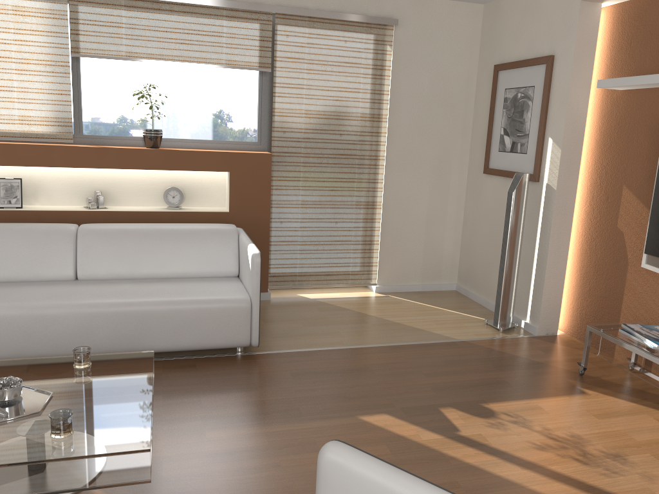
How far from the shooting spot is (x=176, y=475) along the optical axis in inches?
91.0

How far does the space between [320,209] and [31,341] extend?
2420 millimetres

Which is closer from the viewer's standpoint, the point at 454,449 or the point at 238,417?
the point at 454,449

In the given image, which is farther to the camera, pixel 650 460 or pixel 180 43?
pixel 180 43

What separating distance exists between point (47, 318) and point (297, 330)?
1615 mm

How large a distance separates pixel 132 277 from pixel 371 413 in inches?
73.7

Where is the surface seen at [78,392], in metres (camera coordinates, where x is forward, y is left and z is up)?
(2.33, 1.02, -0.60)

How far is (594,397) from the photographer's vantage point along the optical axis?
10.5 feet

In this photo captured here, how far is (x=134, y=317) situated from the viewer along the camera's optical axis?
129 inches

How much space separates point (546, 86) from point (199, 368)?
9.91 ft

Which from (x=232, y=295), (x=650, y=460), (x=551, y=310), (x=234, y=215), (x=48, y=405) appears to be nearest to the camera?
(x=48, y=405)

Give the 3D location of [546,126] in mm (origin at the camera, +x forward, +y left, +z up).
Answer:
(4065, -1547, 860)

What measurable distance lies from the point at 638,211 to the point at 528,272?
923 mm

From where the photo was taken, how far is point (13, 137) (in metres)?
4.06

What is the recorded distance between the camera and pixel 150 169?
4.28 m

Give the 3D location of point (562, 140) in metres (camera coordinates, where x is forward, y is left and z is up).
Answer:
(3.91, -1.59, 0.73)

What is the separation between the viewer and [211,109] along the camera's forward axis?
465 cm

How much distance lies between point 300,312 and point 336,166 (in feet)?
4.10

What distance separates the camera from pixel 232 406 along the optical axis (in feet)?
9.52

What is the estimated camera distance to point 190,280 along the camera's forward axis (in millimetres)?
3840

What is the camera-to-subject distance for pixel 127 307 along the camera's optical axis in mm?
3267

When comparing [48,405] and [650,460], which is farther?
[650,460]

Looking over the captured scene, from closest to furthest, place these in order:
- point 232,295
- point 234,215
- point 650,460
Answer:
point 650,460 → point 232,295 → point 234,215
